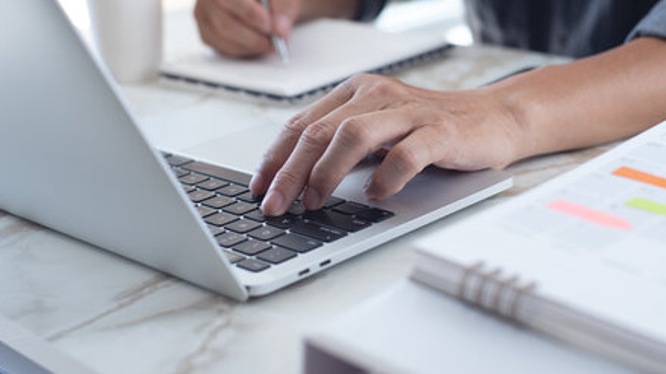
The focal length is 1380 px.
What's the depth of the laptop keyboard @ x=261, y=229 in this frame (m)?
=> It's about 0.95 m away.
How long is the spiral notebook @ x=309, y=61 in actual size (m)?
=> I make the spiral notebook @ x=309, y=61 about 0.27 m.
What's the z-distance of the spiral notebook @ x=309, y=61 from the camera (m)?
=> 1.31 m.
